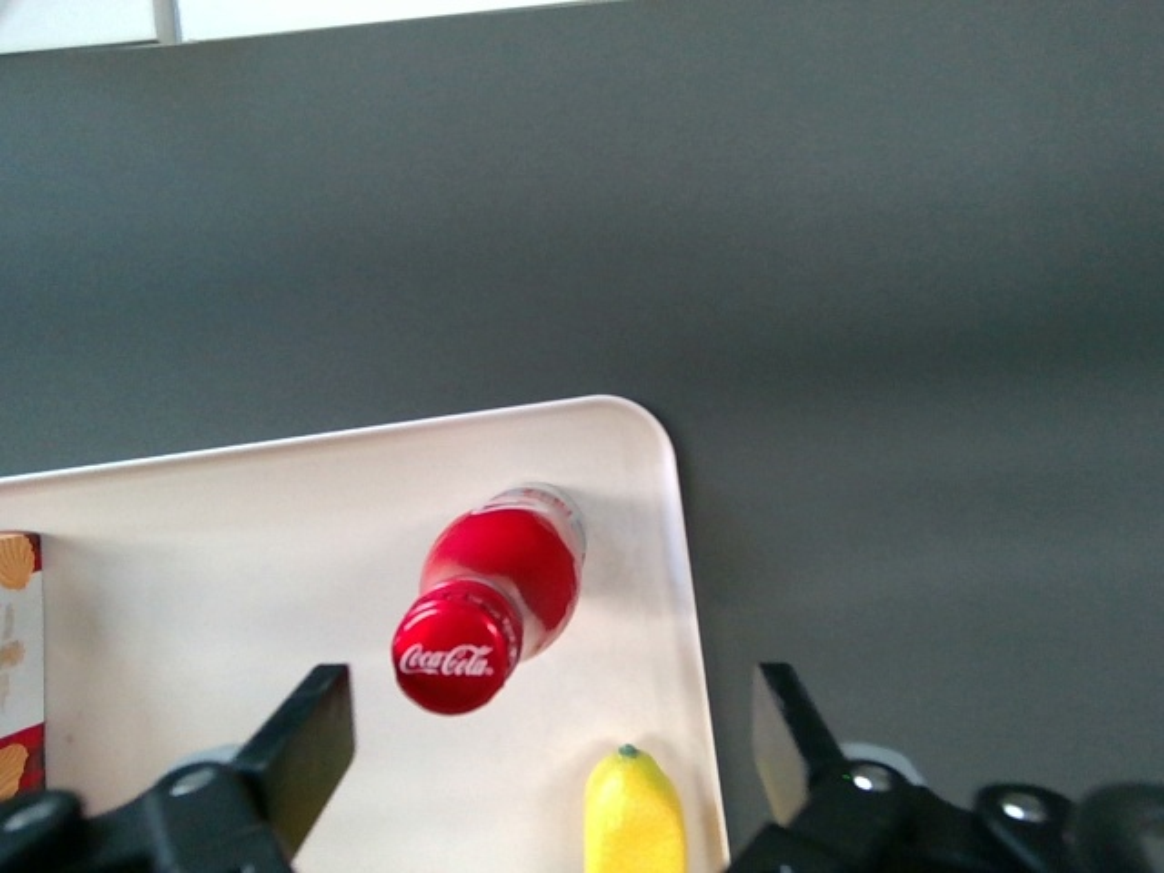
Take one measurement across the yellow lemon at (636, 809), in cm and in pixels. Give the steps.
Real size ~ 4.3 cm
Edges: (582, 809), (681, 809)
Size in the image = 681 - 582 = 99 px
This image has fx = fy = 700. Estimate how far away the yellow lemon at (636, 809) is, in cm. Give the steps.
Depth = focal length * real size / size in the image = 700 * 4.3 / 99 = 30.4 cm
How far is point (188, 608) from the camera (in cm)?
33.6
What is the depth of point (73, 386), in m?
0.339
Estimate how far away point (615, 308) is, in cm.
33.9
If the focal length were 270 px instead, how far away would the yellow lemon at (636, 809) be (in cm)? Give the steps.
Depth = focal length * real size / size in the image = 270 * 4.3 / 99 = 11.7 cm
